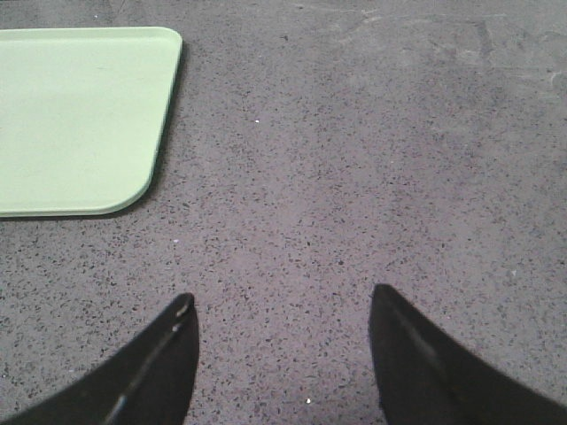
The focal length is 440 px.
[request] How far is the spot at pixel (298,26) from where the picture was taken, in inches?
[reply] That's 20.4 inches.
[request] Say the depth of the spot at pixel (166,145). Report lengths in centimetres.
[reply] 37.8 centimetres, roughly.
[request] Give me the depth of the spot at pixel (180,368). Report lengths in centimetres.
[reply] Close to 9.3 centimetres.
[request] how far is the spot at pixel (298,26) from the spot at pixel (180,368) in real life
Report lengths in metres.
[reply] Straight line: 0.491 metres.
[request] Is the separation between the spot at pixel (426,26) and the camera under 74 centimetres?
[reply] yes
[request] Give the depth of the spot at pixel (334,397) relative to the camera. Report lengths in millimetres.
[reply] Maybe 240 millimetres.
